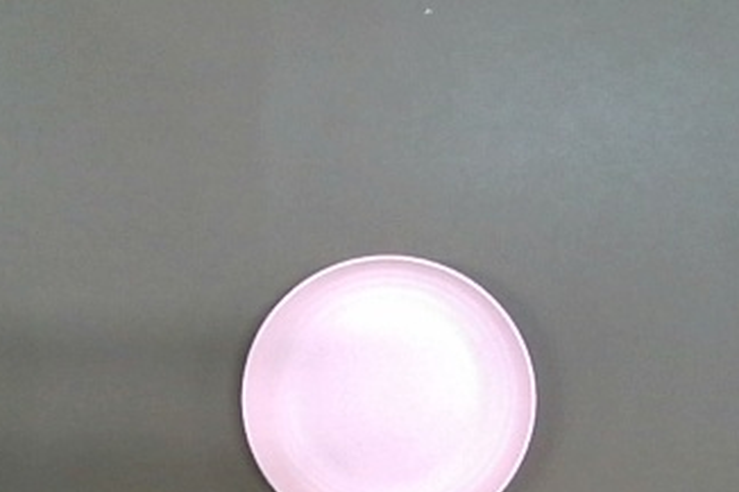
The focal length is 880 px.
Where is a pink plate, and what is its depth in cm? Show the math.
Position in the image: (391, 375)
Endpoints: (243, 400), (533, 400)
Size in the image = 533 − 243 = 290 px
Physical size ≈ 19.4 cm
Depth = focal length × physical size ÷ size in the image = 880 × 19.4 ÷ 290 = 58.9 cm
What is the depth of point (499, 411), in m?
0.594
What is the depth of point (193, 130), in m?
0.581
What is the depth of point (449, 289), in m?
0.580
